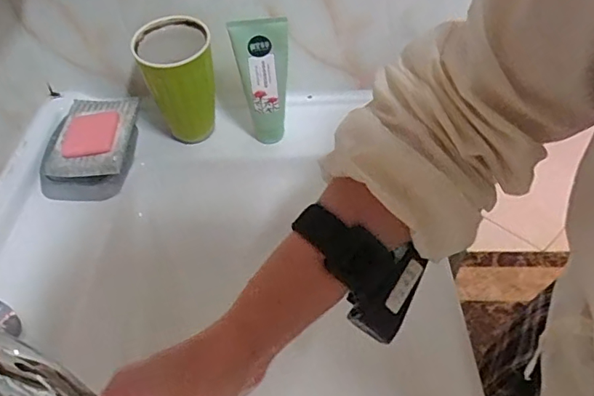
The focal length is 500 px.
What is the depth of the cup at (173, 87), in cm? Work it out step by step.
Endpoints: (155, 19), (209, 137)
Actual size ≈ 14.6 cm
Size in the image = √((209 − 155)² + (137 − 19)²) = 130 px
Depth = focal length × actual size / size in the image = 500 × 14.6 / 130 = 56.2 cm
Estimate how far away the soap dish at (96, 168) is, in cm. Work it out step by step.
Endpoints: (89, 99), (89, 201)
Actual size ≈ 11.8 cm
Size in the image = 201 − 99 = 102 px
Depth = focal length × actual size / size in the image = 500 × 11.8 / 102 = 57.8 cm
